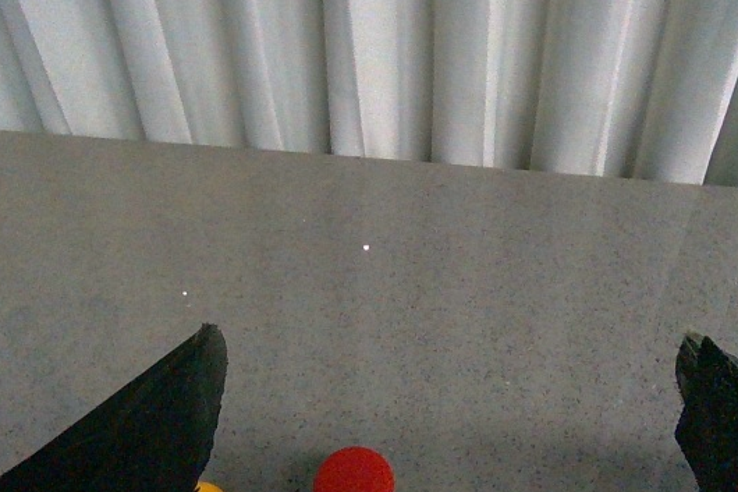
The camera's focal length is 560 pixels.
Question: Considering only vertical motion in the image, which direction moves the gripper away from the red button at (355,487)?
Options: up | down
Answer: up

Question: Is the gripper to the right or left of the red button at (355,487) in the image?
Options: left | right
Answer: right

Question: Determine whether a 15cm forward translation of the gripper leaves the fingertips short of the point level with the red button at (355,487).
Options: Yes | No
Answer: No

